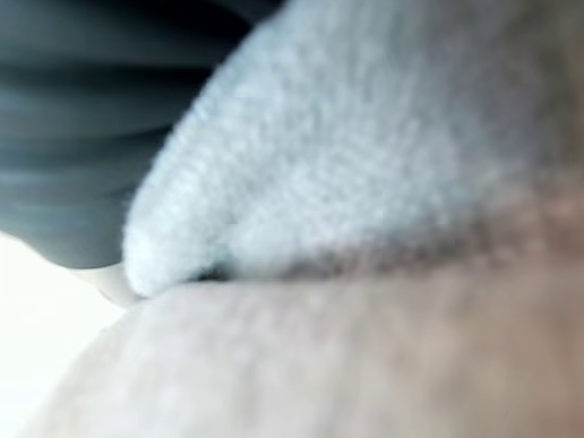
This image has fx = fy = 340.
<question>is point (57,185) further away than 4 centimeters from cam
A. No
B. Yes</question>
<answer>B</answer>
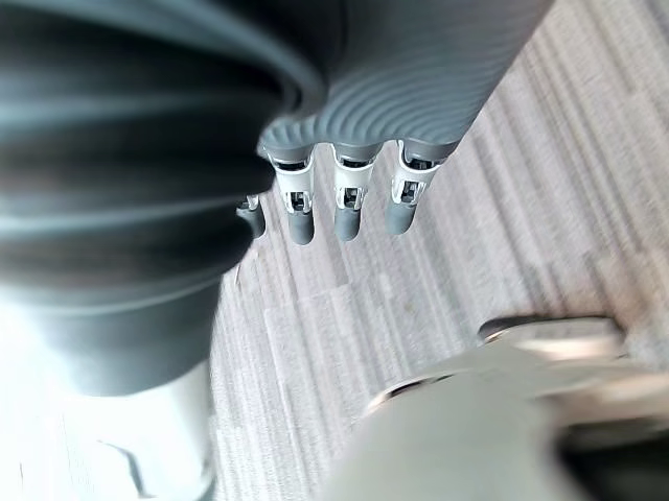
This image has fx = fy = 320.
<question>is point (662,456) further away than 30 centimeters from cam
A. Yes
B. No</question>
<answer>B</answer>
